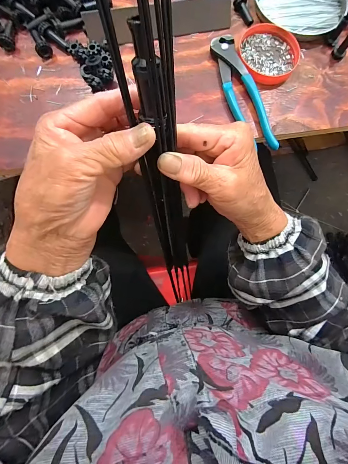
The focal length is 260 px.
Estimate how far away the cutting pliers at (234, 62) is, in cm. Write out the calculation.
Edges: (227, 35), (271, 149)
Actual size across the line of sight ~ 15.5 cm
Size in the image = sqrt((271 - 227)**2 + (149 - 35)**2) = 122 px
Distance = focal length * actual size / size in the image = 260 * 15.5 / 122 = 33.0 cm
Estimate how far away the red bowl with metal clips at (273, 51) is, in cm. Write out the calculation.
Edges: (269, 23), (269, 86)
Actual size across the line of sight ~ 8.4 cm
Size in the image = 86 - 23 = 63 px
Distance = focal length * actual size / size in the image = 260 * 8.4 / 63 = 34.7 cm
